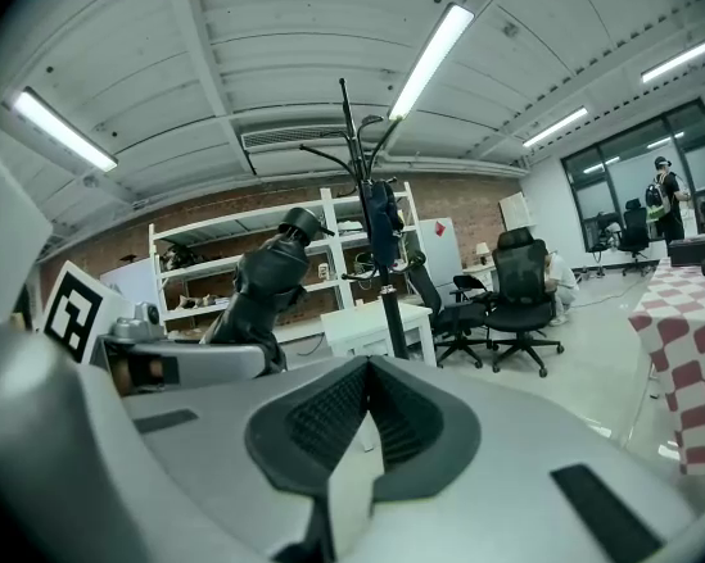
**Who's closer to the camera, the surface at column 409, row 107 or the surface at column 388, row 146?**
Pretty sure it's the surface at column 409, row 107.

**Who's closer to the camera, the surface at column 410, row 291 or the surface at column 254, row 100?**
Pretty sure it's the surface at column 254, row 100.

**Who's closer to the camera, the surface at column 484, row 178 or the surface at column 428, row 255?**
Pretty sure it's the surface at column 428, row 255.

